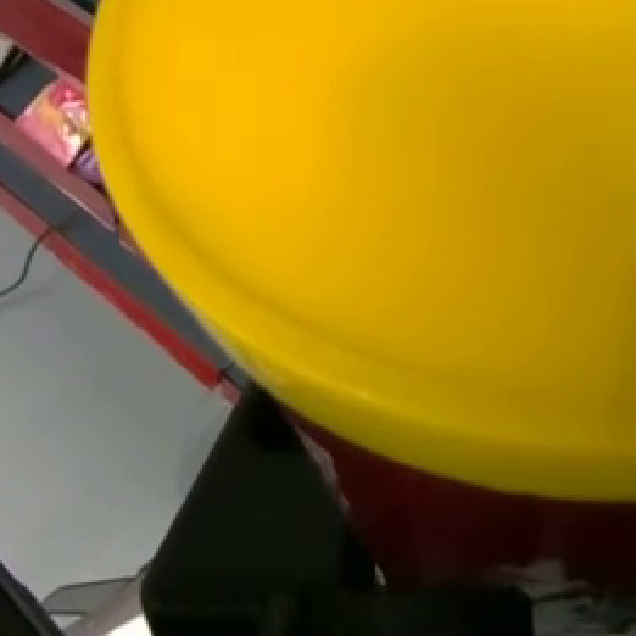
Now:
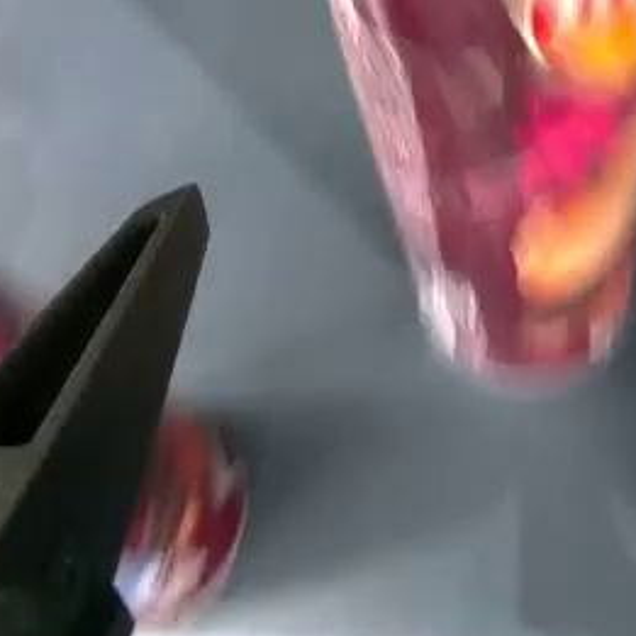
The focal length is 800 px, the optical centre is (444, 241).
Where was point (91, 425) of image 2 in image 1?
on the gripper
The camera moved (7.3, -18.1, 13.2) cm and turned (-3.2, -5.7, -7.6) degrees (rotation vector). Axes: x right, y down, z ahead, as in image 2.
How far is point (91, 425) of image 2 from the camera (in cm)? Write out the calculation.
Same point in image 1: it moves with the camera, so can't triangulate
Estimated depth: about 8.2 cm
